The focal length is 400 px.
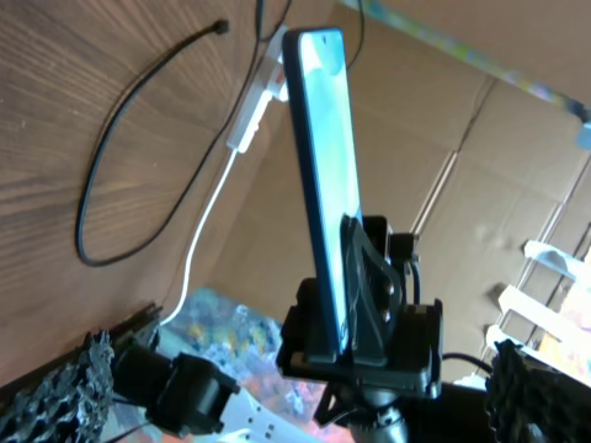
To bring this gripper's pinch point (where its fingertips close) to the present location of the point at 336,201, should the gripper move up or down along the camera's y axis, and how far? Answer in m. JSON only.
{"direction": "up", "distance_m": 0.044}

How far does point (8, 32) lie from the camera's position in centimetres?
19.5

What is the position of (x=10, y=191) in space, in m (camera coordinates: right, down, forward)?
(-0.172, -0.018, 0.244)

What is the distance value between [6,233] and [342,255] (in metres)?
0.215

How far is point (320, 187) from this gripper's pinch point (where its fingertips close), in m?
0.092

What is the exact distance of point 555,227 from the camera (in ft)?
3.308

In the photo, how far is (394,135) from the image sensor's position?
1016 millimetres

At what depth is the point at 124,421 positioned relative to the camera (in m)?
0.466

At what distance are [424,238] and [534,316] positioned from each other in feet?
1.188

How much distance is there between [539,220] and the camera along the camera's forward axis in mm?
1010

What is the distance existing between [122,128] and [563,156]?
3.472 ft

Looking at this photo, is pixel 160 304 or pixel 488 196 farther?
pixel 488 196

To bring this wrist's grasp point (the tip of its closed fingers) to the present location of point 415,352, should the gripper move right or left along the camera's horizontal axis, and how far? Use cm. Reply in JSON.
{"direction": "right", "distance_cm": 6.7}

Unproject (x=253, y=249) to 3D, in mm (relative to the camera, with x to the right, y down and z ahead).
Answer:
(-111, 73, 1060)

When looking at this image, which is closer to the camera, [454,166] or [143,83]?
[143,83]

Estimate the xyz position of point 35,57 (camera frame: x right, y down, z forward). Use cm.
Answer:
(-14.0, -8.8, 21.6)

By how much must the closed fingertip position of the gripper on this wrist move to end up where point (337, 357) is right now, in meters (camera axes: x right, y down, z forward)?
(0.023, 0.043, 0.131)

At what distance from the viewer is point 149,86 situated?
34.2 cm

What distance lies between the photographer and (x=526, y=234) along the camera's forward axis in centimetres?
101.5

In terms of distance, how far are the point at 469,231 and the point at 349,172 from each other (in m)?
0.914

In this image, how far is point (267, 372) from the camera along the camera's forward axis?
3.574 ft

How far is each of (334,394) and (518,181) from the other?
93.9 cm

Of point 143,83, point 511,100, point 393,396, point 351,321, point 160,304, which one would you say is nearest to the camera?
point 351,321

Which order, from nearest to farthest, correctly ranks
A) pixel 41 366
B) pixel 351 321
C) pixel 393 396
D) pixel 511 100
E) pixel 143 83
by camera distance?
pixel 351 321
pixel 393 396
pixel 143 83
pixel 41 366
pixel 511 100

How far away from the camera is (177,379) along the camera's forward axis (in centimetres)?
46.2

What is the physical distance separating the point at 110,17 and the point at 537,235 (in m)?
1.074

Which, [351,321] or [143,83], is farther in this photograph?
[143,83]
